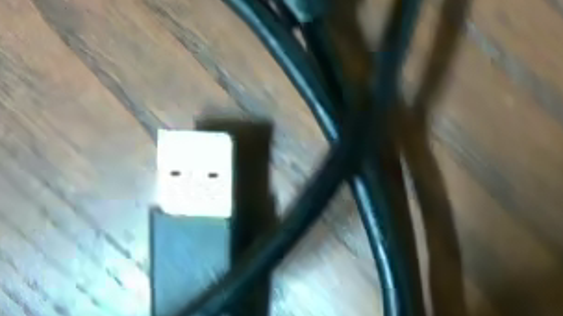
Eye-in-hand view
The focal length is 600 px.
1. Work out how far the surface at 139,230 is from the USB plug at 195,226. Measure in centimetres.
1.4 centimeters
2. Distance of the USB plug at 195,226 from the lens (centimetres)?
10.2 centimeters
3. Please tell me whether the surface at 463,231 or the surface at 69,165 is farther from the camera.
the surface at 69,165
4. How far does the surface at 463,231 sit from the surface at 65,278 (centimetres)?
7.1 centimeters
